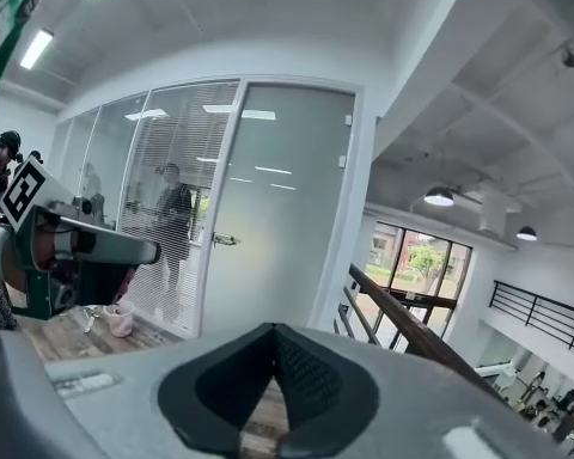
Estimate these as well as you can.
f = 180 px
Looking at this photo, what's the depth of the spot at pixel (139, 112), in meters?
1.250
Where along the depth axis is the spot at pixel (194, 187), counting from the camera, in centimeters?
122.7
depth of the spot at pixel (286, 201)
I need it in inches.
46.6
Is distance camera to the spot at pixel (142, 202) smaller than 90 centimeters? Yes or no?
no
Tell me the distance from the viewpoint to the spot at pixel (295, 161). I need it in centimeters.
116.7
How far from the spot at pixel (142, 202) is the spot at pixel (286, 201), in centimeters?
122.7
